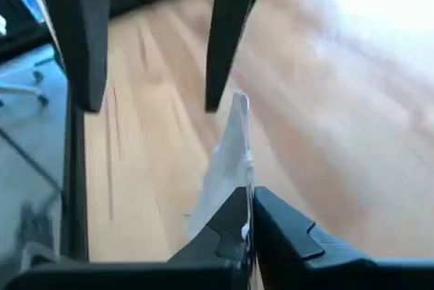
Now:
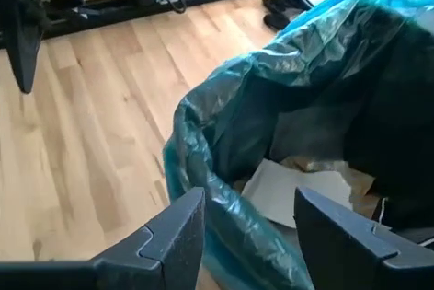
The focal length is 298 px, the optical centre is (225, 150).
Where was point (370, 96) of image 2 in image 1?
out of view
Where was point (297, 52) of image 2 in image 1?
out of view
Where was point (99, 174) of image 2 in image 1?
[282, 124]
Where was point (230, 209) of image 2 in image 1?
moved
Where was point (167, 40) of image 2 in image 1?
out of view
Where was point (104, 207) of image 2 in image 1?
[311, 178]
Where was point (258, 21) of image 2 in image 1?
out of view
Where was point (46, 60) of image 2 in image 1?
[170, 16]
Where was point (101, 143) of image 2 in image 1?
[271, 80]
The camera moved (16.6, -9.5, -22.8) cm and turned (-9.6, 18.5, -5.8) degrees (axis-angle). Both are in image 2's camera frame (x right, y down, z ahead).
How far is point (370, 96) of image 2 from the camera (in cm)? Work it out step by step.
In image 1: out of view, so can't triangulate
Depth by eye ≈ 28.4 cm
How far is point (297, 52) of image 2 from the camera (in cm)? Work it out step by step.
In image 1: out of view, so can't triangulate
Depth by eye ≈ 20.6 cm
